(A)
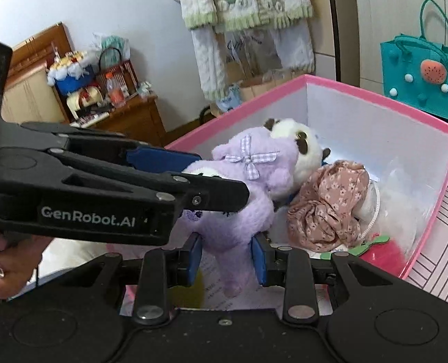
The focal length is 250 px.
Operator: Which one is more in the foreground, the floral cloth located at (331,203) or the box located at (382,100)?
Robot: The floral cloth
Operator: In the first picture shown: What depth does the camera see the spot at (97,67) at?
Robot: 1.138 m
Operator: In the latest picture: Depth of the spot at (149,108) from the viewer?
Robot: 1.144 m
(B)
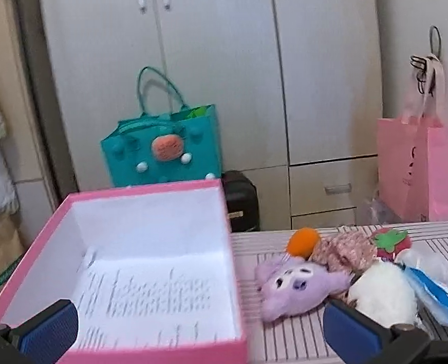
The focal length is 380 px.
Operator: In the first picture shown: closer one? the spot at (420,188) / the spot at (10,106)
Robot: The spot at (420,188)
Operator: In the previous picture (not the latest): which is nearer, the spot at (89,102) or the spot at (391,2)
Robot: The spot at (391,2)
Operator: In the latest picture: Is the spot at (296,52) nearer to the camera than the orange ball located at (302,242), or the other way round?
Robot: The orange ball located at (302,242)
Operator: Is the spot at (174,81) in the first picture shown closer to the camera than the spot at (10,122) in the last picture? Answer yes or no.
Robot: No
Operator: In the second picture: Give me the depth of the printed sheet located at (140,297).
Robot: 0.438 m
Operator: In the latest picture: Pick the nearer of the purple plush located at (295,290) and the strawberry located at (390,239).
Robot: The purple plush
